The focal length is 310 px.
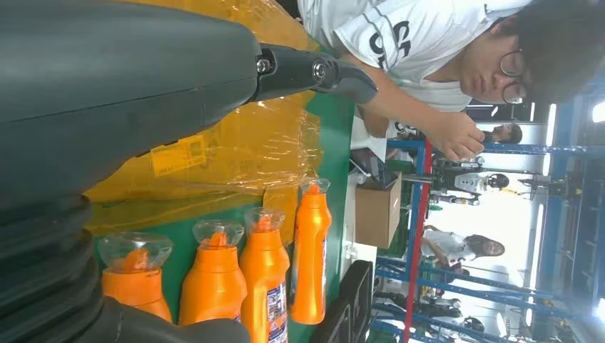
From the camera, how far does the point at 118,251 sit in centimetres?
26.1
